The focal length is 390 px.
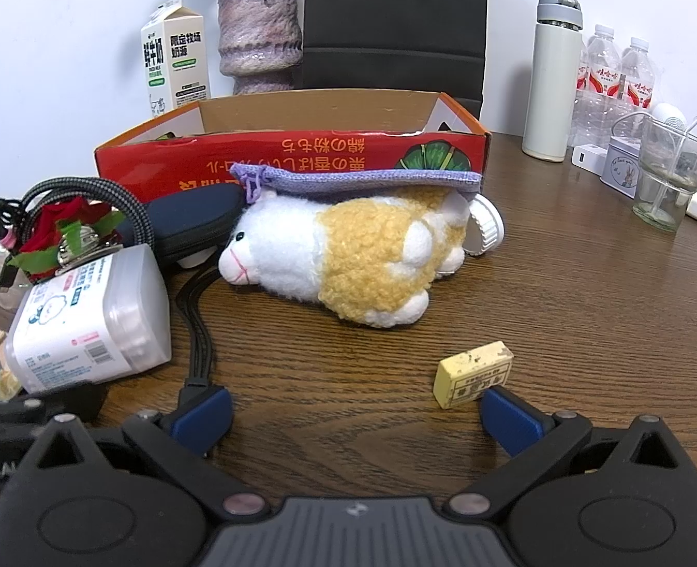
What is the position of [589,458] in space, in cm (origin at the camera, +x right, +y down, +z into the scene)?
(5.9, 4.2, 7.3)

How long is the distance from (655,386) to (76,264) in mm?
309

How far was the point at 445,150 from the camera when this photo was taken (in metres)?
0.249

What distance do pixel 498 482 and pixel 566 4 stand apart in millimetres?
518

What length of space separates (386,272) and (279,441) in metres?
0.081

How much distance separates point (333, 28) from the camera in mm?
441

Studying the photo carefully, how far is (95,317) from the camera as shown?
0.136 m

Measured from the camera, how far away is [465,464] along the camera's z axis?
129mm

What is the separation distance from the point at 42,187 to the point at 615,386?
0.303 m

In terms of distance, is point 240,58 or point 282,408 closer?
point 282,408

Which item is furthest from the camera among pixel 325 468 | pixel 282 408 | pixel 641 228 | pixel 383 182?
pixel 641 228

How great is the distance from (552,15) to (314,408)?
0.499 meters

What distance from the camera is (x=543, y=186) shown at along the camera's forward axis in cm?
36.1

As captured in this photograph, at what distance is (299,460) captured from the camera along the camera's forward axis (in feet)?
0.436

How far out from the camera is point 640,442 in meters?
0.064

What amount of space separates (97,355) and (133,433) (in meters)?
0.090

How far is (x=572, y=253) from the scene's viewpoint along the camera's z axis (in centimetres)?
25.1

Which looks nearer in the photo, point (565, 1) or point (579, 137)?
point (565, 1)

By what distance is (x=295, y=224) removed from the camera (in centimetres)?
18.3

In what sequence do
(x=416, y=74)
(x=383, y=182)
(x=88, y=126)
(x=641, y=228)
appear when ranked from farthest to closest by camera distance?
(x=88, y=126) → (x=416, y=74) → (x=641, y=228) → (x=383, y=182)

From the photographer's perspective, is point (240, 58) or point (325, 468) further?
point (240, 58)

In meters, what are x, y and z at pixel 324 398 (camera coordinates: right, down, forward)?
(-0.010, 0.048, 0.156)

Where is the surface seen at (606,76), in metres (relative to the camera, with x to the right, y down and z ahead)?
(0.384, -0.318, 0.421)
